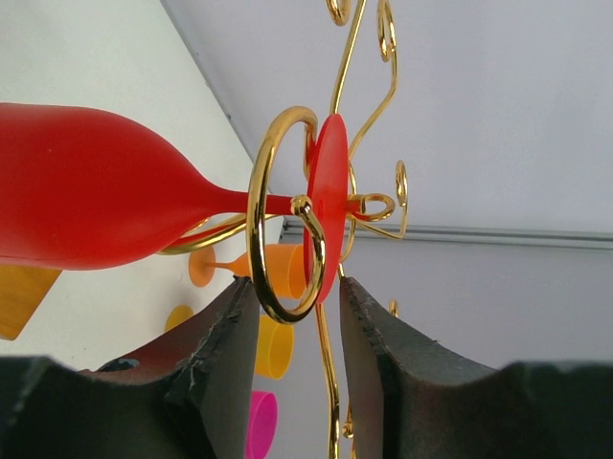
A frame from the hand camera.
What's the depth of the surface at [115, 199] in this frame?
around 174 millimetres
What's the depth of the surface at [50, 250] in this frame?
around 179 millimetres
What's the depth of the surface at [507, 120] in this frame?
around 661 millimetres
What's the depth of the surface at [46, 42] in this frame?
around 407 millimetres
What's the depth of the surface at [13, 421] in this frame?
around 30 millimetres
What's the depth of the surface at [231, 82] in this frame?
around 689 millimetres
